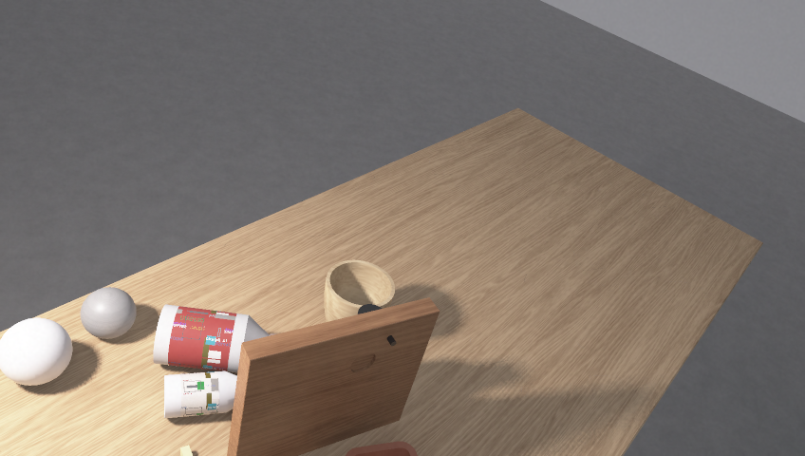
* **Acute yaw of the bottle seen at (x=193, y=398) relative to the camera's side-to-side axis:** 17 deg
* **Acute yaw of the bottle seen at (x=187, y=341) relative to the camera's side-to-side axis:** 3 deg
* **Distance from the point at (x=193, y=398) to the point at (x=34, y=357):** 15.3 cm
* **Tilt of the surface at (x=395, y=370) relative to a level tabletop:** 90 deg
